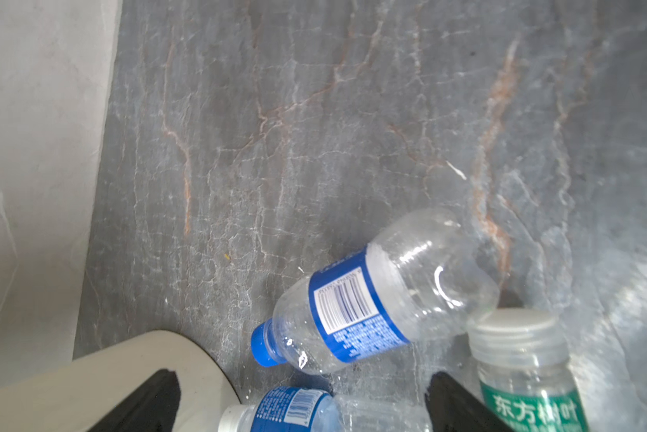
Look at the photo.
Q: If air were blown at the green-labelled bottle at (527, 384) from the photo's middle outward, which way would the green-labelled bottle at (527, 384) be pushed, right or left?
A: Right.
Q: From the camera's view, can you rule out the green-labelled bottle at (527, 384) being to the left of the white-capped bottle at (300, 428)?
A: Yes.
